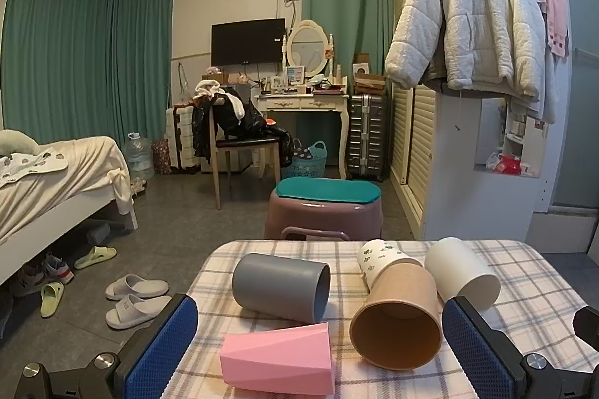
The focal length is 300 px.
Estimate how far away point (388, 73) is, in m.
0.900
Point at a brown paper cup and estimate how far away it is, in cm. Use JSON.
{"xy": [401, 318], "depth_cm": 33.3}
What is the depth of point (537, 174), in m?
1.218
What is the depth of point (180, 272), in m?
1.262
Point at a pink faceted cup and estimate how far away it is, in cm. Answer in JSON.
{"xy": [278, 359], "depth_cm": 22.3}
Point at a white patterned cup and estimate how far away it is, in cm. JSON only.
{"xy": [379, 258], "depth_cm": 35.8}
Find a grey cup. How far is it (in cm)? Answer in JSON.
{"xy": [282, 287], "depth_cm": 31.2}
